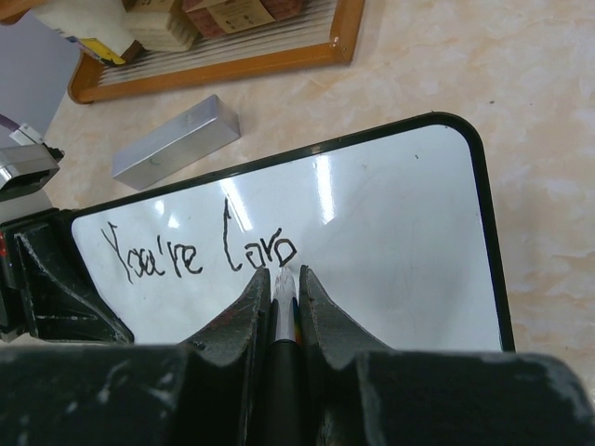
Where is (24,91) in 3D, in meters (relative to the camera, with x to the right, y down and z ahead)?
(-0.511, -0.252, 0.674)

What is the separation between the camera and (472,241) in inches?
6.88

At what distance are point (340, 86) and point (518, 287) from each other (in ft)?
0.844

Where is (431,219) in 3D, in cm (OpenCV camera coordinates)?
(6.6, -0.3, 17.9)

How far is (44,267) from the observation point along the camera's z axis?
27.7cm

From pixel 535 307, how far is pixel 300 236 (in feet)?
0.570

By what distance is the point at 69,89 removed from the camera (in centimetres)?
59.6

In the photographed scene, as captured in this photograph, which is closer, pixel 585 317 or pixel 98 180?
pixel 585 317

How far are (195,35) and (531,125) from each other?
436 mm

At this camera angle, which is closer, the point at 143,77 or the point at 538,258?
the point at 538,258

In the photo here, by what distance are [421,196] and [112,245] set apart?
0.730 feet

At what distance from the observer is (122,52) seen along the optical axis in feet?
1.809

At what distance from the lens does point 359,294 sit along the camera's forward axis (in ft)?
0.680

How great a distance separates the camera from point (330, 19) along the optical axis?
410mm

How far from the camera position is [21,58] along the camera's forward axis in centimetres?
66.3

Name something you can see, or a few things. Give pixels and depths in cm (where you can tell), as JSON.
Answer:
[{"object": "whiteboard", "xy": [400, 242], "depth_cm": 18.9}, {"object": "marker", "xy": [282, 321]}]

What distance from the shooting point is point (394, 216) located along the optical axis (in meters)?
0.185

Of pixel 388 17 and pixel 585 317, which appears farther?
pixel 388 17
